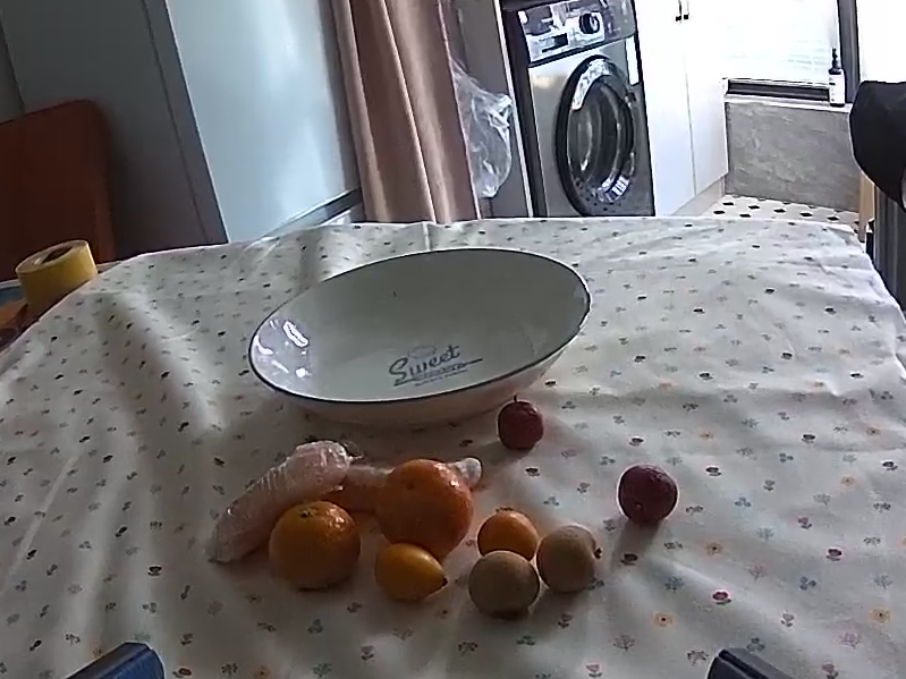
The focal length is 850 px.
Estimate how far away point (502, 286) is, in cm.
54.6
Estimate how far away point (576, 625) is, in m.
0.321
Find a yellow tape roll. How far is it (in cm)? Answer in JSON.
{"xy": [56, 272], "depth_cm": 74.8}
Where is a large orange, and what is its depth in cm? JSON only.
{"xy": [421, 507], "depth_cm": 35.5}
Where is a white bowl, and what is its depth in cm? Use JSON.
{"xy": [440, 333], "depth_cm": 54.3}
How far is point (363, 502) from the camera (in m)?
0.384
